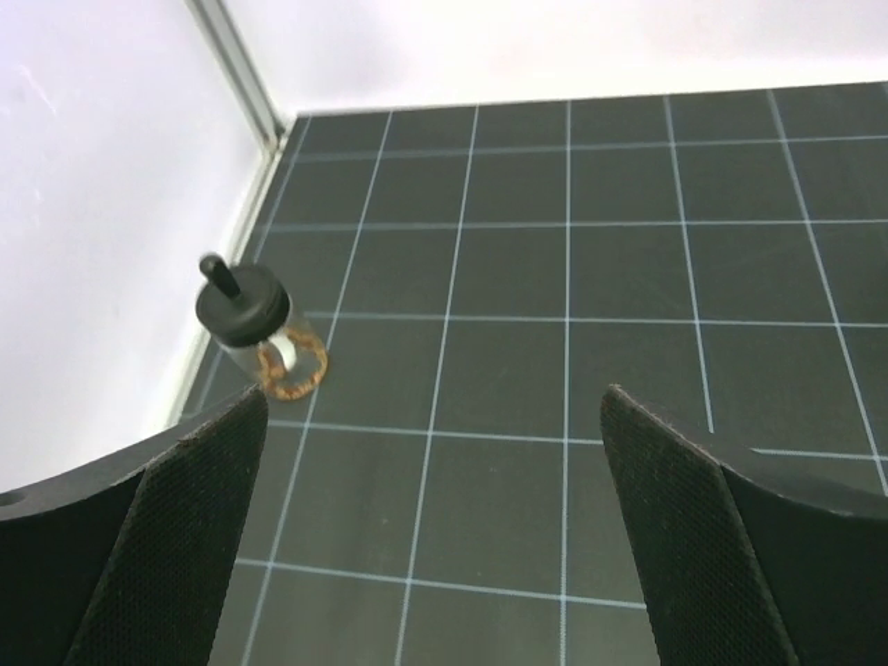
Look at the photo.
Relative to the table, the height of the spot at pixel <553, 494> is 0.0 cm.
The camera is 39.6 cm above the table.
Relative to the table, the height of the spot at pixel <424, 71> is 3.8 cm.
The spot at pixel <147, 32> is 16.6 cm above the table.
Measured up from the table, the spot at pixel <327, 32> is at 9.1 cm.
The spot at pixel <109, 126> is 14.9 cm above the table.
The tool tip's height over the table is 26.2 cm.
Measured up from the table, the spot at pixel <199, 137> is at 6.6 cm.
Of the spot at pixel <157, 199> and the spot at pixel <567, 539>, the spot at pixel <157, 199> is higher.
